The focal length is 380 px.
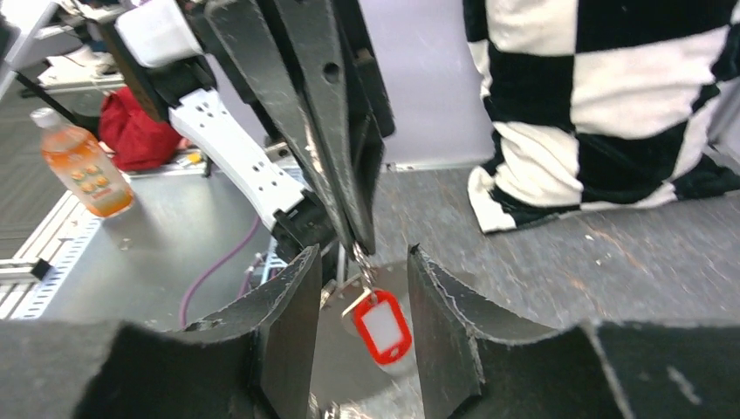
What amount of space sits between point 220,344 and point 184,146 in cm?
89.2

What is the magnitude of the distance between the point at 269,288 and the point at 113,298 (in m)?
0.62

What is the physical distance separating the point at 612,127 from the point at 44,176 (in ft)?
8.97

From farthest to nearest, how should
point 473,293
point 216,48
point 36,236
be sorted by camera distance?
point 36,236, point 216,48, point 473,293

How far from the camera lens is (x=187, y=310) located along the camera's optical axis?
55.7cm

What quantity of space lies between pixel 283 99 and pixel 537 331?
0.14 meters

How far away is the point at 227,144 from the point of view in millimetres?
474

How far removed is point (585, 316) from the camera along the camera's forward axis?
50.1 cm

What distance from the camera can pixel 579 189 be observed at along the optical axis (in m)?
0.56

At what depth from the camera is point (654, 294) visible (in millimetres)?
514

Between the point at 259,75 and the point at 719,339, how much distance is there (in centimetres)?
16.6

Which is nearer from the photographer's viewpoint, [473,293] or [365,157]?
[473,293]

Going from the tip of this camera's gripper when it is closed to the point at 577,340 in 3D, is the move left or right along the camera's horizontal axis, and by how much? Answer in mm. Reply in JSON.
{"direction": "right", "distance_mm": 21}

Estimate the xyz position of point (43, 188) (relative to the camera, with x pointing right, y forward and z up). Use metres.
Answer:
(-1.802, 2.072, 0.121)

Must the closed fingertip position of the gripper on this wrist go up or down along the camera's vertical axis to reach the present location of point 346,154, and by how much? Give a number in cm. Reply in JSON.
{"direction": "up", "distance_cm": 4.1}

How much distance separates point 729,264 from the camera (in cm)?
53.6

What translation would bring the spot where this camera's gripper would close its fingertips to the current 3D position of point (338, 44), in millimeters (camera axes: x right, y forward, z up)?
(-11, 9, 87)

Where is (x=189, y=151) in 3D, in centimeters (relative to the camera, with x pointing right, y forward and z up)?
(-39.2, 82.6, 13.1)

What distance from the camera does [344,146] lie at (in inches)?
6.47

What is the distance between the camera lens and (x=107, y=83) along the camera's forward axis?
1.05 metres

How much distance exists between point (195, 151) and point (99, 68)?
0.56 meters

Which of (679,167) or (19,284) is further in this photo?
(19,284)

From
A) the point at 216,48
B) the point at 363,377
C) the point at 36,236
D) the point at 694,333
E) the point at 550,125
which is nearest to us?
the point at 694,333

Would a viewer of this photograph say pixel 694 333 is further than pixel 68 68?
No

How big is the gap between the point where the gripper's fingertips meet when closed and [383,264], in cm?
44.4

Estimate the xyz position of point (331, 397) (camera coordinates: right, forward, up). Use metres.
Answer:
(-0.045, 0.458, -0.228)

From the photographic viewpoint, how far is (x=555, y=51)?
1.482ft
